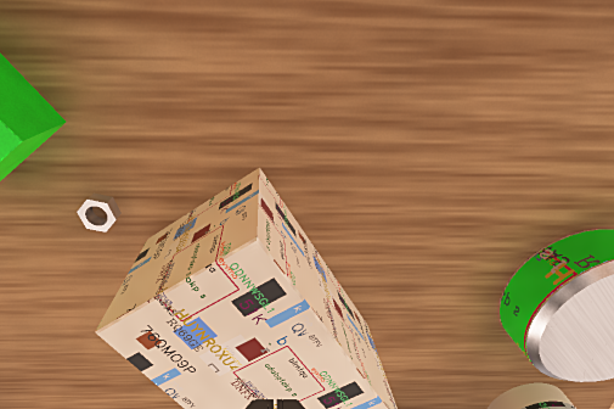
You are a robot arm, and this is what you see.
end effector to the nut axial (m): 0.087
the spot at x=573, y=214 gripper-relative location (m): right 0.158; up 0.026; forward 0.098
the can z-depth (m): 0.185
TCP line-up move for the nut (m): left 0.092; up 0.028
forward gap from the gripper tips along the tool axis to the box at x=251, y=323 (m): 0.021
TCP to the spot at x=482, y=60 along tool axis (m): 0.094
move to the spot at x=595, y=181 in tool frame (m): right 0.162; up 0.044; forward 0.098
